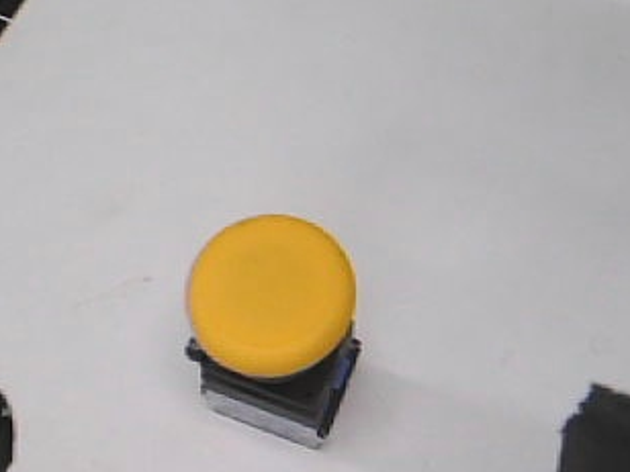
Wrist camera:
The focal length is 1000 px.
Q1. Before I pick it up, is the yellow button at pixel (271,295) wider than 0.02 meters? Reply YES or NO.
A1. YES

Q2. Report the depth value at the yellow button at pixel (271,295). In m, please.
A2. Its depth is about 0.222 meters.

